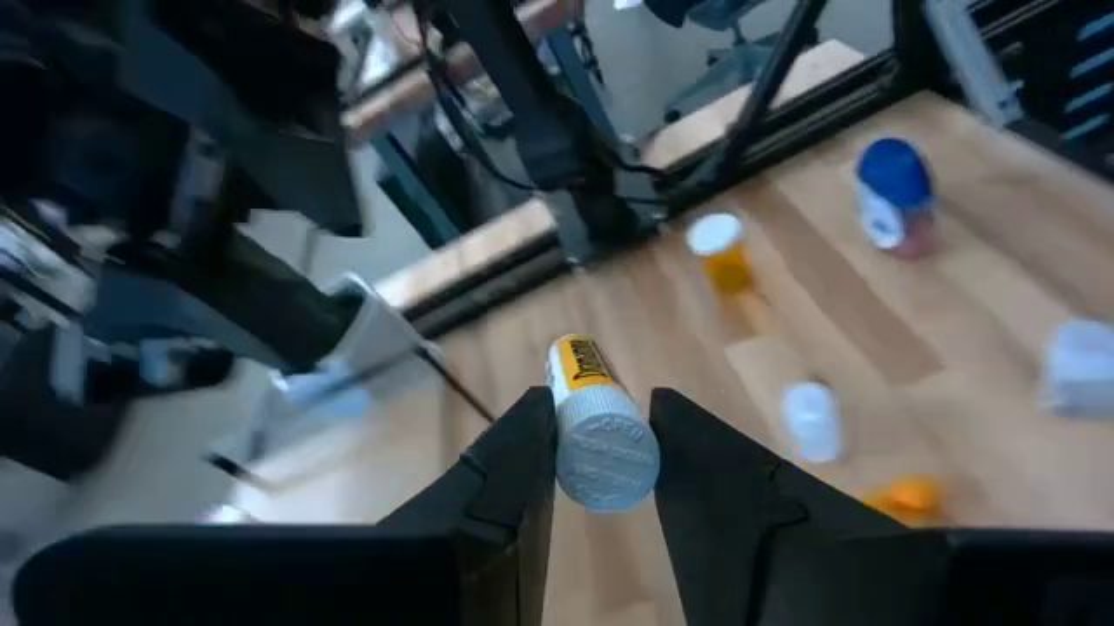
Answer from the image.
From the image, the width of the small white bottle at column 810, row 407 is estimated at 3cm.
Relative to the camera, the small white bottle at column 810, row 407 sits at a depth of 37cm.
